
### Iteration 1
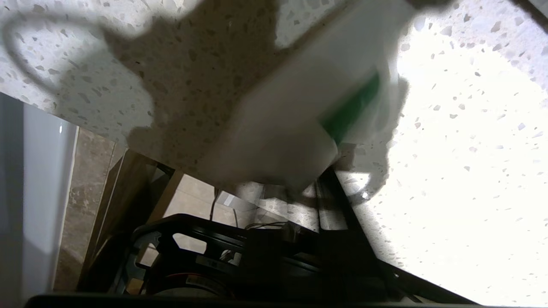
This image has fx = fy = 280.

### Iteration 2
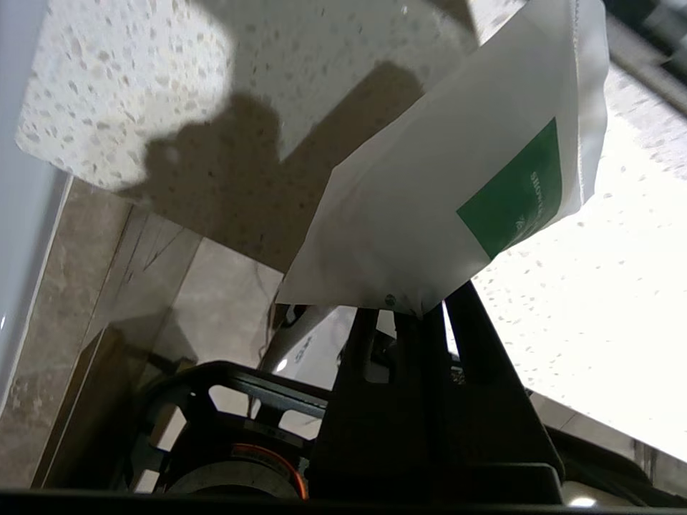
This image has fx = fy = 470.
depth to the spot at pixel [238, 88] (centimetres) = 19
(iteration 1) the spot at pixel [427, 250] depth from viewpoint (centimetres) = 19
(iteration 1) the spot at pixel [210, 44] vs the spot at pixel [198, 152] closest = spot at pixel [210, 44]
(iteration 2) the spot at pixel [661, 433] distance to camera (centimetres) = 26
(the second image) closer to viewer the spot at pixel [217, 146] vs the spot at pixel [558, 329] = spot at pixel [217, 146]
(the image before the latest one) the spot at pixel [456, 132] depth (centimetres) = 13
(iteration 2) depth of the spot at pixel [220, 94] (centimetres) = 19
